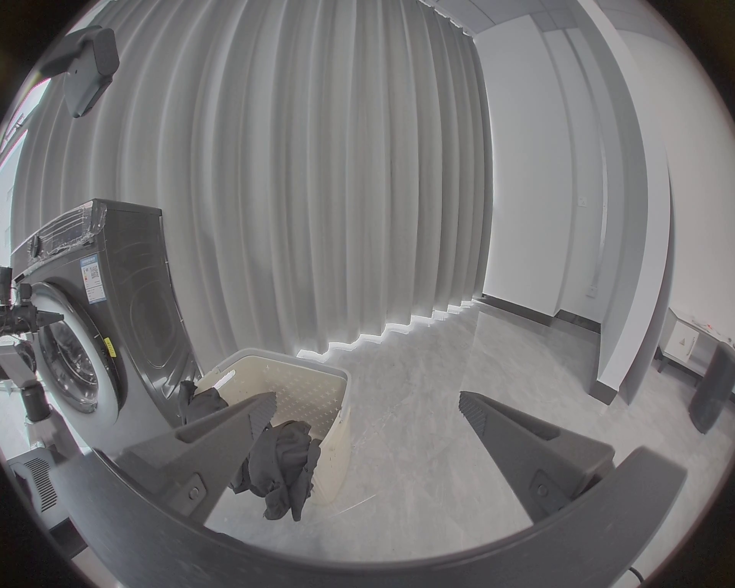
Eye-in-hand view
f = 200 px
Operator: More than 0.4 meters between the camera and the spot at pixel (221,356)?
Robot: Yep.
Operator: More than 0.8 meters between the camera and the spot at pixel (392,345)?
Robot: Yep.
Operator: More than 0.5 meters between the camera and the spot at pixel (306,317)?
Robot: Yep.
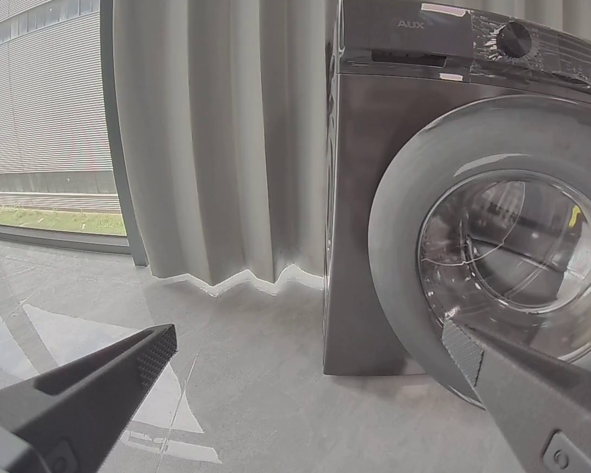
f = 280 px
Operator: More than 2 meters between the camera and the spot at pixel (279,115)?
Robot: Nope.
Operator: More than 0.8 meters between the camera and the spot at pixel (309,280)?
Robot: Yep.
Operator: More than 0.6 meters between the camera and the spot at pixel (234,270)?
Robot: Yep.
